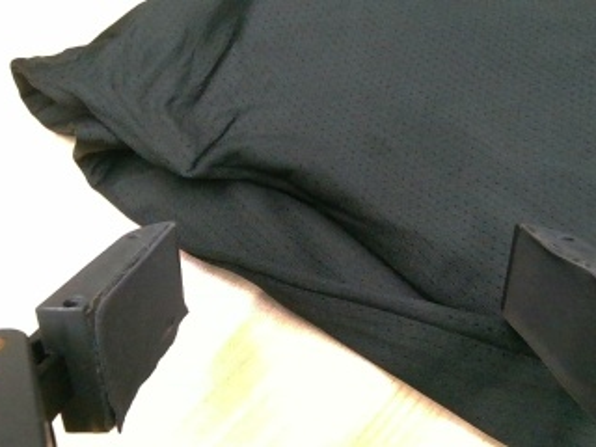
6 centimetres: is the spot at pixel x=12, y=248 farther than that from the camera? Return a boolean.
true
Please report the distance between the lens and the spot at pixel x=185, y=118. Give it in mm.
approx. 127 millimetres
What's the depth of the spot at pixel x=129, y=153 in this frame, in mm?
approx. 133 millimetres
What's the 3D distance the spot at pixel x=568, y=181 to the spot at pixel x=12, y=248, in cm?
approx. 17.9 centimetres
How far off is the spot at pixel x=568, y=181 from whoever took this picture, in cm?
approx. 12.2 centimetres
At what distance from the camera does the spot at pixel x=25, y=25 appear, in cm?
approx. 17.4 centimetres
